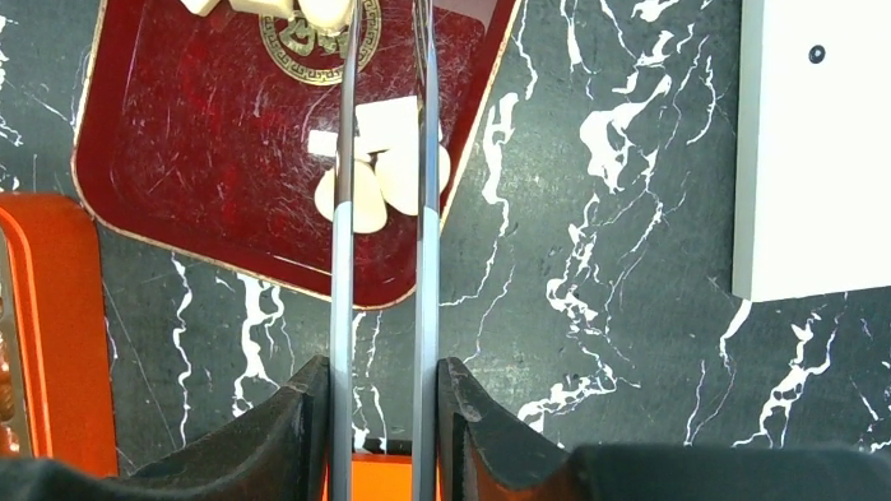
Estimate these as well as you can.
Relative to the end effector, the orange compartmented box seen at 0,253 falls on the left.
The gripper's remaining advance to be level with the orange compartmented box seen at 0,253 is 0.07 m.
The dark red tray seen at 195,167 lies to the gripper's left.
